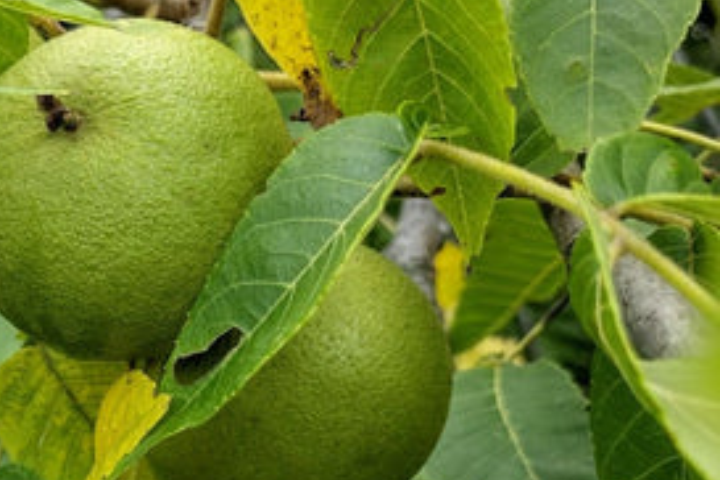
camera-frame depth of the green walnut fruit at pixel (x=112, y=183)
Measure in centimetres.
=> ~34.5 cm
